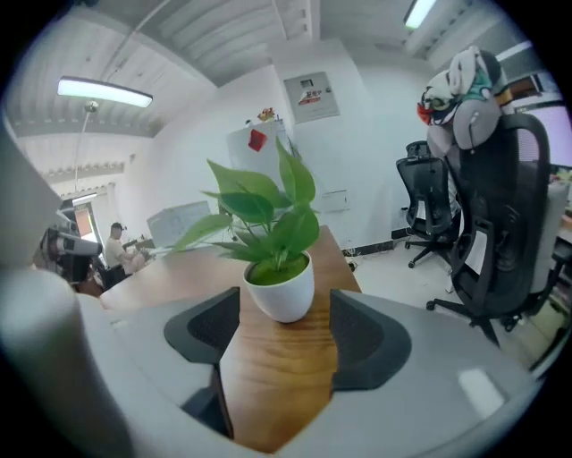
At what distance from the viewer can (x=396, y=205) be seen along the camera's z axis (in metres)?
1.248

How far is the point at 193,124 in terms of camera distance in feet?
5.084

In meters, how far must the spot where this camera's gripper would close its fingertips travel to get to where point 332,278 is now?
0.179

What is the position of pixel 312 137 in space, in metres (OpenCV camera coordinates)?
(0.282, -0.893, 1.196)

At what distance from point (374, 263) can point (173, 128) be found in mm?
3583

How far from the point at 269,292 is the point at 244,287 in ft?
0.498

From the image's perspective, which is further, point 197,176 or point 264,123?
point 197,176

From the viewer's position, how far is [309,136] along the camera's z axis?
1.196m

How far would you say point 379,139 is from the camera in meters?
1.098

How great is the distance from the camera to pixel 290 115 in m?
1.161

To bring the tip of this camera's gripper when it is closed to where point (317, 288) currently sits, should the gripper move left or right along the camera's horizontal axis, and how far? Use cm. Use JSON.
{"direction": "right", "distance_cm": 6.8}

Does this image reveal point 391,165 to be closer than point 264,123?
No

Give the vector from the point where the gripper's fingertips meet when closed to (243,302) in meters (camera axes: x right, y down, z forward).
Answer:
(-0.070, 0.092, 0.126)

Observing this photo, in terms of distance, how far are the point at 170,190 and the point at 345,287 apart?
9.085 ft

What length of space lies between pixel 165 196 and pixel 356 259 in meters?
3.143

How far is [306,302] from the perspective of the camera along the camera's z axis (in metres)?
0.172

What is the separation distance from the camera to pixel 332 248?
0.361m

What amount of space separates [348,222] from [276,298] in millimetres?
1404

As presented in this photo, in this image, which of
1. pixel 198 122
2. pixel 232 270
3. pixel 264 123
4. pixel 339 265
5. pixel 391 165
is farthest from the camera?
pixel 198 122

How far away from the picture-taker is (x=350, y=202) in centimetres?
131.2

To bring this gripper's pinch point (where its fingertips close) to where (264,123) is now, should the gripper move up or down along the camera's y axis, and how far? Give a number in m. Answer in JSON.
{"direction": "up", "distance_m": 0.880}

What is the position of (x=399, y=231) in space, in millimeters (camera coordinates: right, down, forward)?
(1428, 57, 1371)

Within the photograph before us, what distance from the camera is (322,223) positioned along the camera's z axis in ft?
4.617

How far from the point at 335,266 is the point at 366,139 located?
1.480 meters

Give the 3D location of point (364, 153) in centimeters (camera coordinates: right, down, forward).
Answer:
(81.6, -74.6, 116.4)

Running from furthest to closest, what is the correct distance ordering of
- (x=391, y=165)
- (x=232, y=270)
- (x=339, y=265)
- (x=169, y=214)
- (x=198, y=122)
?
1. (x=198, y=122)
2. (x=391, y=165)
3. (x=169, y=214)
4. (x=232, y=270)
5. (x=339, y=265)

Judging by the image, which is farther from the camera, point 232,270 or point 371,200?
point 371,200
